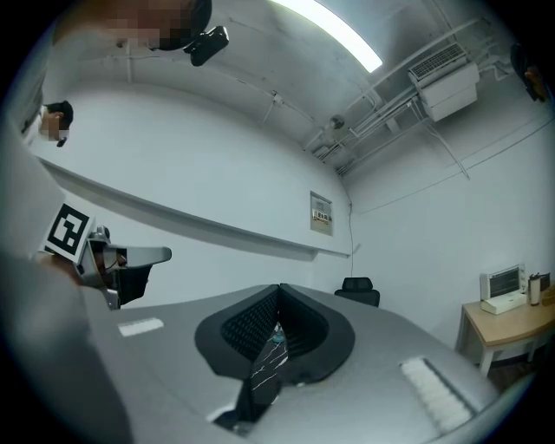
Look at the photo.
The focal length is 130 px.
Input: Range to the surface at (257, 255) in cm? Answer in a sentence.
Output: Relative to the camera, the surface at (257, 255) sits at a depth of 122.4 centimetres.
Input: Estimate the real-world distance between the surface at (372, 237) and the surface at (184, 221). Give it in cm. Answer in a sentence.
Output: Measured in 3D, the distance from the surface at (372, 237) to the surface at (184, 221) is 221.5 centimetres.
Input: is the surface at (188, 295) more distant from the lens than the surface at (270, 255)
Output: no
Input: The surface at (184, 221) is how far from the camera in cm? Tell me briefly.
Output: The surface at (184, 221) is at a depth of 97.2 centimetres.
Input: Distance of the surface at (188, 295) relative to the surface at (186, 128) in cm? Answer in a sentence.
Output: The segment joining the surface at (186, 128) and the surface at (188, 295) has a length of 159.1 centimetres.
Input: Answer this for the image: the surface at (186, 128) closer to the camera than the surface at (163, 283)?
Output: no
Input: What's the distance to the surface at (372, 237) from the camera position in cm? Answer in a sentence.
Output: From the lens, the surface at (372, 237) is about 160.2 centimetres away.
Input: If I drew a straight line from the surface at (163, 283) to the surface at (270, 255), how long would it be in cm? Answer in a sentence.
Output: A straight line from the surface at (163, 283) to the surface at (270, 255) would be 97.5 centimetres long.
